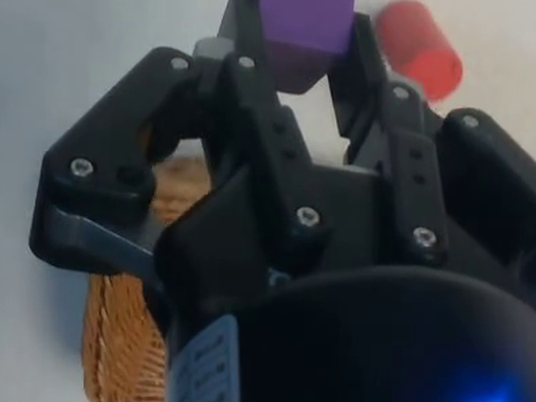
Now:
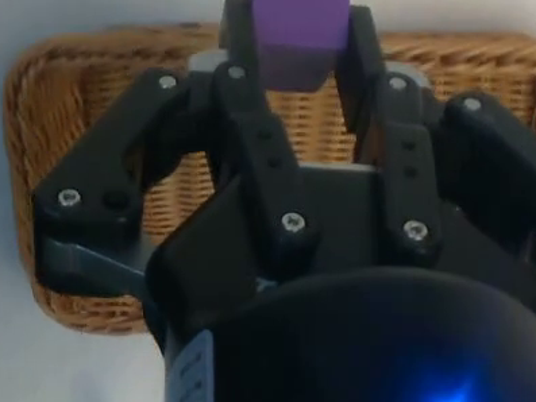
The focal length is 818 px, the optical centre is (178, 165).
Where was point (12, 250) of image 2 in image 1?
[55, 335]
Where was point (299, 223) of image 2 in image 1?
moved
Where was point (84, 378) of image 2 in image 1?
out of view
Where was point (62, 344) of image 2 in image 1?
out of view
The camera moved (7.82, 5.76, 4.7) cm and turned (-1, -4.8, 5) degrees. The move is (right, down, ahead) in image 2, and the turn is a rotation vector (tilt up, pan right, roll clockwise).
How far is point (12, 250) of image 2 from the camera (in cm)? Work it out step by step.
Match in image 1: (55, 335)
Lens distortion: small
Corrected for the turn = (55, 335) rotated by (1, 4.8, -5) degrees = (139, 326)
Shift in x = 139 - 12 = 127 px
Pixels from centre = 139 - 178 = -39 px
Depth = (focal length × move right - pixels from centre × move ahead) / shift = (818 × 7.82 - (-39) × 4.7) / 127 = (6396.76 - (-183.3)) / 127 = 6580.06 / 127 = 51.8 cm
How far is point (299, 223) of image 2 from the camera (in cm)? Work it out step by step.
Match in image 1: it moved, so can't triangulate
Depth by eye ≈ 13.8 cm
